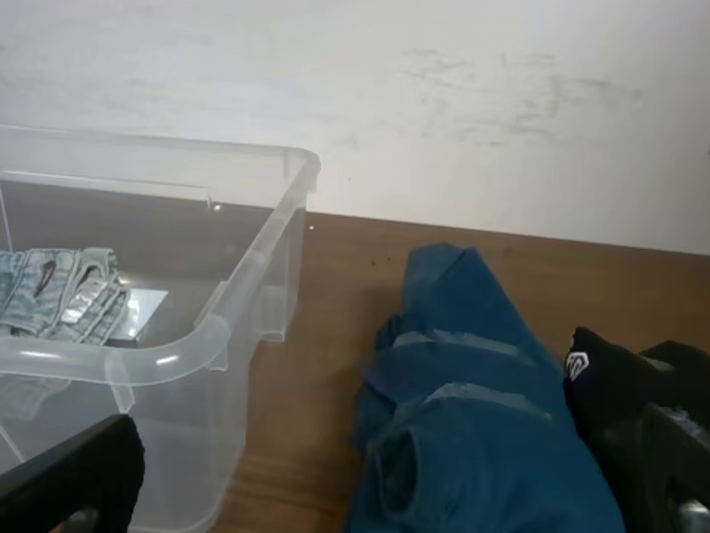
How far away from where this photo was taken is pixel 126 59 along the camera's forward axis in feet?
1.917

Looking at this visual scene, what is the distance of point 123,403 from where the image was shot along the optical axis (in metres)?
0.191

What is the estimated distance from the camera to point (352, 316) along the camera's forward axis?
1.453ft

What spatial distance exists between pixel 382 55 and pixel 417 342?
37.4 cm

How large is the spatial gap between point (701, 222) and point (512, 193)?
0.237m

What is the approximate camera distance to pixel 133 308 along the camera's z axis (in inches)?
16.56

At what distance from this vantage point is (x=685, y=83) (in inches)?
20.07

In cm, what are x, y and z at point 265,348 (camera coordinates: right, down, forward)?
(-7.3, 6.7, 39.6)

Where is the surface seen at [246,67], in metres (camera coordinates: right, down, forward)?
(-0.128, -0.236, 0.569)

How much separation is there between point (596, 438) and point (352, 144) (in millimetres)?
431

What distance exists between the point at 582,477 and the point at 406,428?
0.290ft

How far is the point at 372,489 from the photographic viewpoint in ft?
0.751

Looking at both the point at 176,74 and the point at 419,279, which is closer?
the point at 419,279

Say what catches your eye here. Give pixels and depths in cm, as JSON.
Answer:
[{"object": "jeans", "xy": [21, 289], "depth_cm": 34.8}, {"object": "folded teal garment", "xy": [478, 415], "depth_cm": 23.1}]

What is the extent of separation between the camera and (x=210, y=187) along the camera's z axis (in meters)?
0.420

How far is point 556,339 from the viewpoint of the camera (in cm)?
42.8
